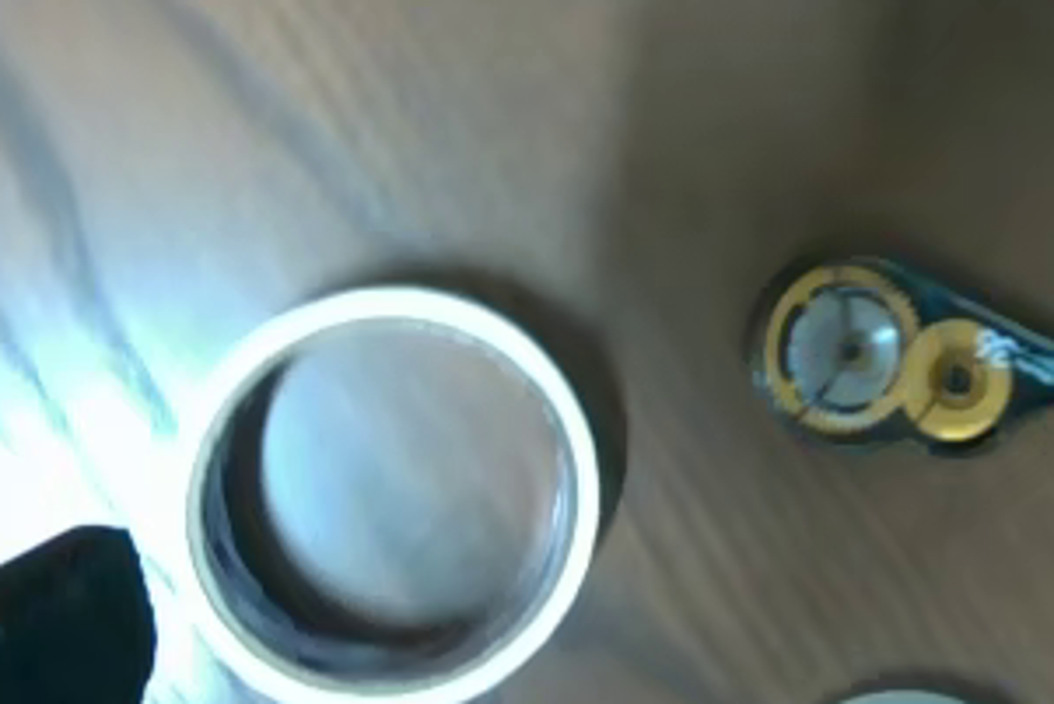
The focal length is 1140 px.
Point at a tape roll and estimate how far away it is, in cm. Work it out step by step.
Pixel: (355, 677)
Edges: (187, 504), (597, 504)
Span in the image = 597 - 187 = 410 px
True span: about 9.0 cm
Distance = focal length * true span / span in the image = 1140 * 9.0 / 410 = 25.0 cm
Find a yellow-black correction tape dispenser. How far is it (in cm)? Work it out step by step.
Pixel: (891, 362)
Edges: (934, 449), (949, 288)
Span in the image = sqrt((949 - 934)^2 + (449 - 288)^2) = 162 px
True span: about 3.9 cm
Distance = focal length * true span / span in the image = 1140 * 3.9 / 162 = 27.4 cm
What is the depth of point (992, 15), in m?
0.294
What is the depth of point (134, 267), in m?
0.257
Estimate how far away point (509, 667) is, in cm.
24.8
